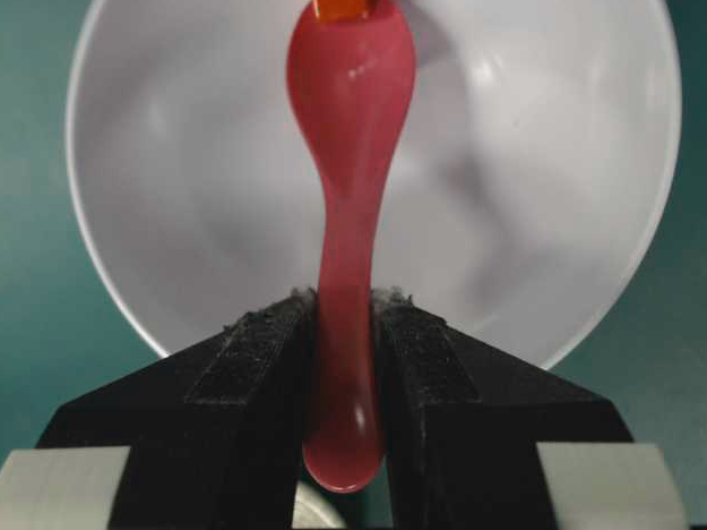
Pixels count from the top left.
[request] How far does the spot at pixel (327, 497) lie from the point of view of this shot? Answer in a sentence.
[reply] I'd say 10.9 inches.
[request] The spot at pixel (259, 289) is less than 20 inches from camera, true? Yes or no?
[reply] yes
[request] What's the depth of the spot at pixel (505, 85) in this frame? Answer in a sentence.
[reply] That's 8.7 inches.
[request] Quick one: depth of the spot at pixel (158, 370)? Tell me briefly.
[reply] Close to 3.9 inches.
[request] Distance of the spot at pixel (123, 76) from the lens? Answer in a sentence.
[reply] I'd estimate 7.7 inches.
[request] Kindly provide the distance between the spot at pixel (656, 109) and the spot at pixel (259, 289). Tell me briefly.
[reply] Looks like 4.8 inches.
